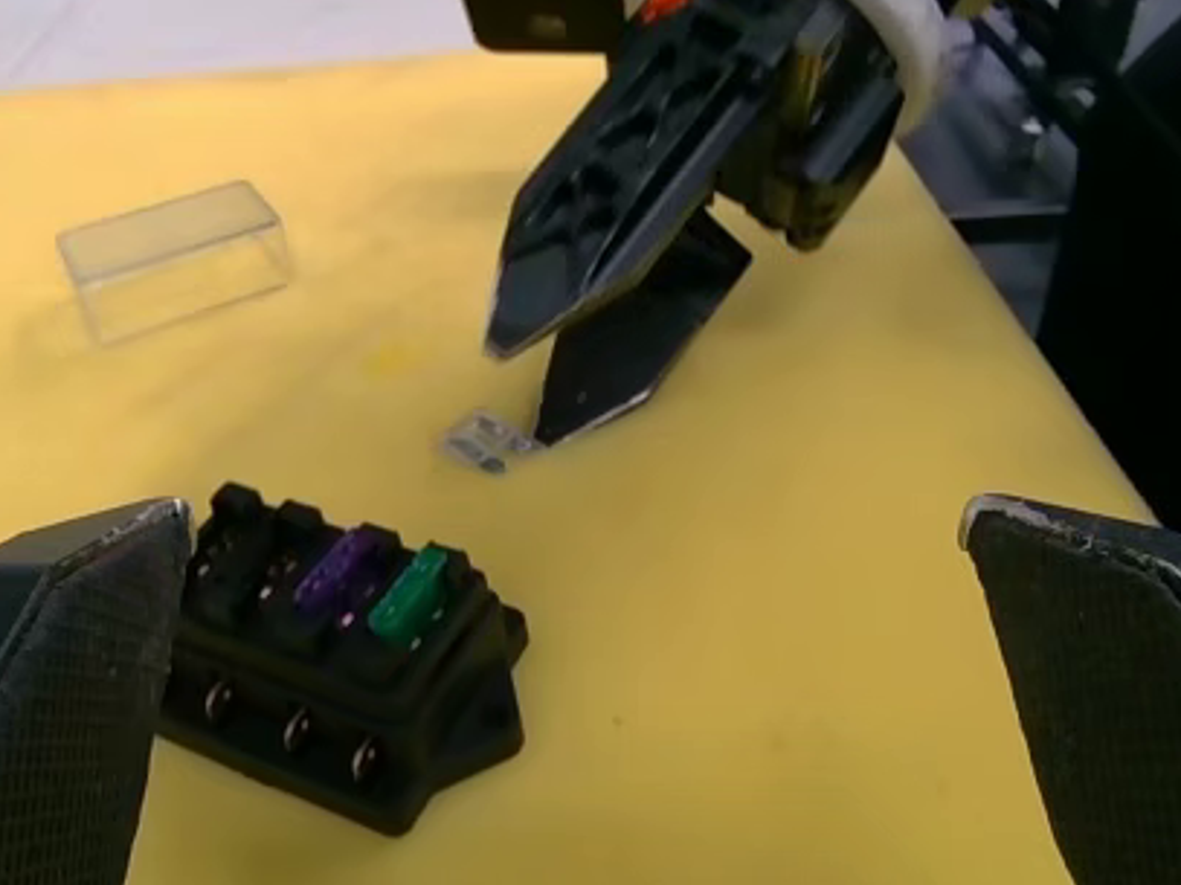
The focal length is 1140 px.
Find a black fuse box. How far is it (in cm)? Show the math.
Pixel: (340, 665)
Endpoints: (312, 799), (391, 535)
Size in the image = √((391 - 312)² + (799 - 535)²) = 276 px
Actual size ≈ 4.9 cm
Distance from the camera = focal length × actual size / size in the image = 1140 × 4.9 / 276 = 20.2 cm
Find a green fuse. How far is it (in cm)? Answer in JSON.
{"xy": [410, 602], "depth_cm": 19.3}
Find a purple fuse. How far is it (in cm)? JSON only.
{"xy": [335, 581], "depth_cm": 20.1}
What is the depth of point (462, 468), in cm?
27.1
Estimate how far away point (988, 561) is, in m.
0.10
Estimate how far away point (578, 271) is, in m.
0.23
